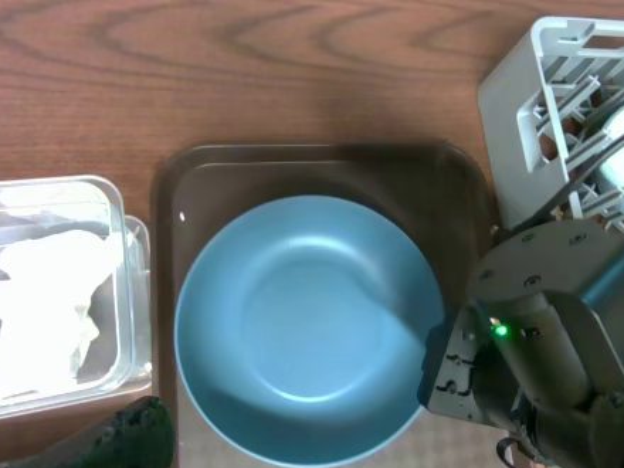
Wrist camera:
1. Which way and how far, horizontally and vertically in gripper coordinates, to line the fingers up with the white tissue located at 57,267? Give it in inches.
The gripper should go 9.0 in left and 3.1 in down.
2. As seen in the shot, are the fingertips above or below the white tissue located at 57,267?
The fingertips appear below the white tissue located at 57,267 in the shot.
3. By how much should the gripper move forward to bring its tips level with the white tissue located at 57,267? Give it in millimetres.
219 mm.
